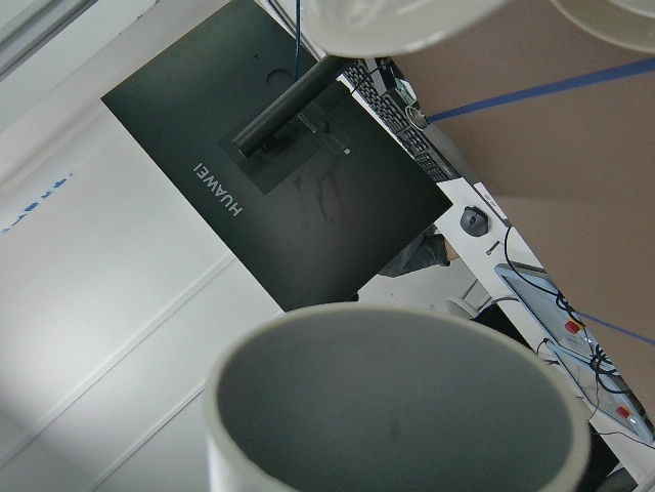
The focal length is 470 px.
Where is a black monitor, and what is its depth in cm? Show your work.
Position in the image: (277, 185)
Opposite edges: (177, 40), (380, 270)
Apparent span = sqrt((380 - 177)**2 + (270 - 40)**2) = 307 px
Real span ~ 52.8 cm
Distance from the camera = focal length * real span / apparent span = 470 * 52.8 / 307 = 80.8 cm
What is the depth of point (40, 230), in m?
2.354
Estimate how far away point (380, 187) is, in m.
0.755
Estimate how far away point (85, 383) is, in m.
2.461
